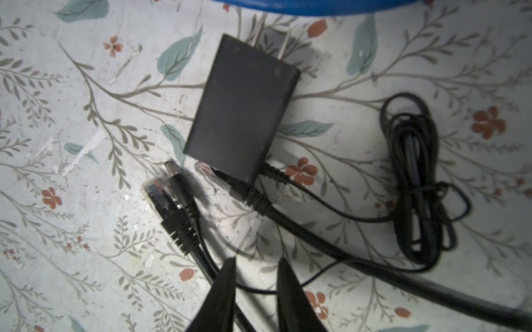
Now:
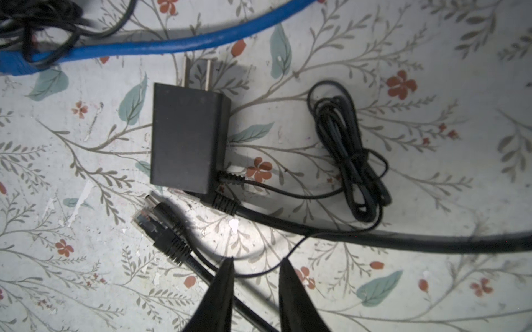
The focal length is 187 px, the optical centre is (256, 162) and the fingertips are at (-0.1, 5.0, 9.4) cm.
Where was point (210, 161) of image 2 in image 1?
[264, 147]
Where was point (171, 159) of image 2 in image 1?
[218, 132]
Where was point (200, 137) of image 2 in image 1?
[260, 116]
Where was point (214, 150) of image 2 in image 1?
[271, 136]
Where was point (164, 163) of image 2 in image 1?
[207, 133]
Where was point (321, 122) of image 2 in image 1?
[399, 138]
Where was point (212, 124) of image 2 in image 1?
[279, 104]
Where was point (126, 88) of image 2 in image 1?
[174, 37]
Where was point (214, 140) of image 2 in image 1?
[275, 123]
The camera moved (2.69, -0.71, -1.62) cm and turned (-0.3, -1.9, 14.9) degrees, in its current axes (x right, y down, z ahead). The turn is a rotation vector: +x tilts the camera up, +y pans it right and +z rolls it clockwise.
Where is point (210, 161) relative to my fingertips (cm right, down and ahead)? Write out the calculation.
Same point in image 1: (264, 147)
Lens distortion: small
Corrected for the turn = (264, 147) rotated by (0.3, 1.9, -14.9) degrees = (266, 144)
Disparity in x = 266 - 210 = 56 px
Pixels from centre = 266 - 256 = 10 px
Depth = (focal length · move right - pixels from centre · move ahead) / disparity = (187 · 2.69 - 10 · (-1.62)) / 56 = (503.03 - (-16.2)) / 56 = 519.23 / 56 = 9.3 cm
Right of the camera = (x - centre x) · depth / focal length = (210 - 256) · 9.3 / 187 = -2.3 cm
Down from the camera = (y - centre y) · depth / focal length = (161 - 162) · 9.3 / 187 = 0.0 cm
Offset = (right, down, depth) - fingertips = (-2.3, 0.0, 9.3) - (-0.1, 5.0, 9.4) = (-2.2, -5.0, -0.1) cm
Between the fingers? no
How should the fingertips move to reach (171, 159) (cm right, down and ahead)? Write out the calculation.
Same point in image 1: (218, 132)
Lens distortion: small
Corrected for the turn = (218, 132) rotated by (0.3, 1.9, -14.9) degrees = (218, 141)
Disparity in x = 218 - 171 = 47 px
Pixels from centre = 218 - 256 = -38 px
Depth = (focal length · move right - pixels from centre · move ahead) / disparity = (187 · 2.69 - (-38) · (-1.62)) / 47 = (503.03 - 61.56) / 47 = 441.47 / 47 = 9.4 cm
Right of the camera = (x - centre x) · depth / focal length = (171 - 256) · 9.4 / 187 = -4.3 cm
Down from the camera = (y - centre y) · depth / focal length = (159 - 162) · 9.4 / 187 = -0.2 cm
Offset = (right, down, depth) - fingertips = (-4.3, -0.2, 9.4) - (-0.1, 5.0, 9.4) = (-4.2, -5.2, 0.0) cm
Between the fingers? no
